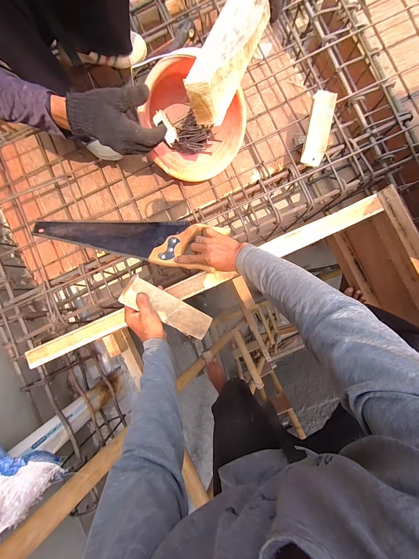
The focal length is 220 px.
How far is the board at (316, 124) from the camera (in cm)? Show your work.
Opposite edges: (326, 90), (311, 167)
Actual span ≈ 19.8 cm
Apparent span = √((326 - 311)² + (167 - 90)²) = 78 px
Depth = focal length × actual span / apparent span = 220 × 19.8 / 78 = 55.8 cm
